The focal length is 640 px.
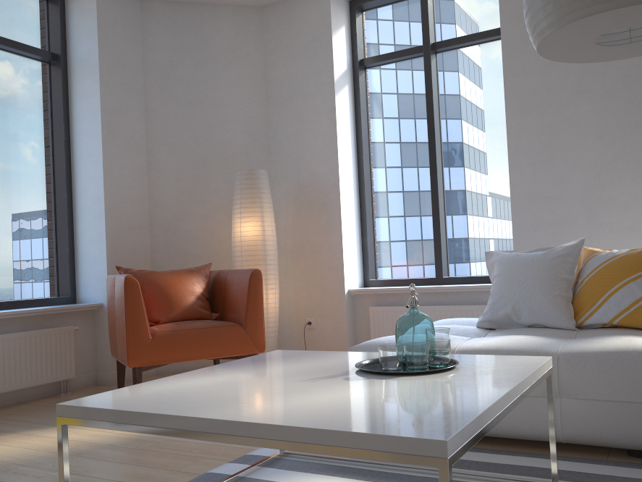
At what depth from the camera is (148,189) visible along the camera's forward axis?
16.7ft

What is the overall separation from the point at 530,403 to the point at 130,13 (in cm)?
420

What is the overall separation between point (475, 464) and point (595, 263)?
4.11 feet

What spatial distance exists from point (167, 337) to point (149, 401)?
2.14m

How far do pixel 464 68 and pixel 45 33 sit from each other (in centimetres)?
323

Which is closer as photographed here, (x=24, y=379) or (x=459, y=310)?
(x=24, y=379)

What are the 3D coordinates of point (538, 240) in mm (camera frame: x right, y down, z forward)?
(1452, -2, 4296)

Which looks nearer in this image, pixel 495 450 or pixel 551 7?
pixel 551 7

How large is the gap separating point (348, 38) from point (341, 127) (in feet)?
2.65

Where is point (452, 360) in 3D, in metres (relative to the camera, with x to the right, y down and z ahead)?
(0.43, 0.39, 2.09)

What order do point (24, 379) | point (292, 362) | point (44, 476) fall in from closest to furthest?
point (292, 362) < point (44, 476) < point (24, 379)

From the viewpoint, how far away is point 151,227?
5078 mm

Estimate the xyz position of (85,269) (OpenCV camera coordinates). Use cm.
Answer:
(-176, 21, 478)

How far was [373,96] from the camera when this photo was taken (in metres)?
5.41

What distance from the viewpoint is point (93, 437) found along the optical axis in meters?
3.13

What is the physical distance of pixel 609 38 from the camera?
7.68 ft

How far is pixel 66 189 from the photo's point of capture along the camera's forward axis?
15.8 ft

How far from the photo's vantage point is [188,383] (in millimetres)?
1949

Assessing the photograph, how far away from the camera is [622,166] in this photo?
4056mm

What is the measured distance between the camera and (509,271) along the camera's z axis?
3.28m

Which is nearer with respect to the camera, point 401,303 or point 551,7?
point 551,7

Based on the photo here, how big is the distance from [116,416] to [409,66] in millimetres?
4285

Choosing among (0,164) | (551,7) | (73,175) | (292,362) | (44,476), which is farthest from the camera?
(73,175)
